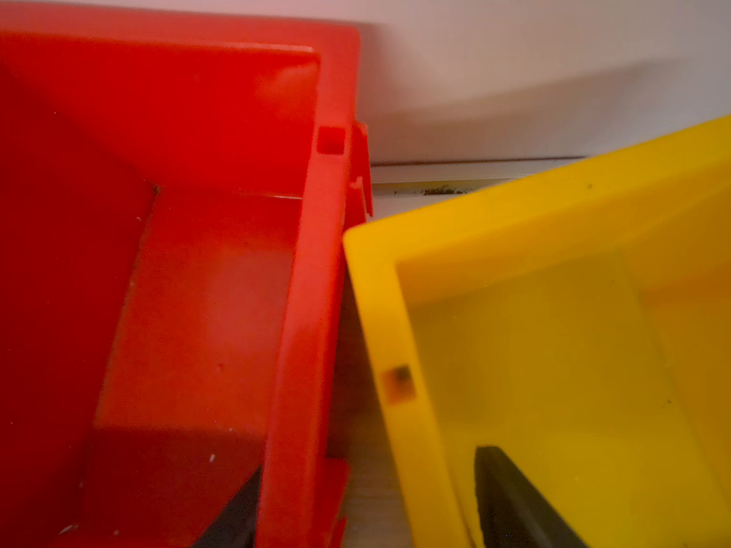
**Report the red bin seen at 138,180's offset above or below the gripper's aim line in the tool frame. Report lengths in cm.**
Up 6.2 cm

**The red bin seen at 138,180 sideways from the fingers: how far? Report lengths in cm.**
Left 11.5 cm

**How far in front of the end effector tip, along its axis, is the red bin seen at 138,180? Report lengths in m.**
0.095 m

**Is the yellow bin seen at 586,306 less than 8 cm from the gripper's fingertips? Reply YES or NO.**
NO

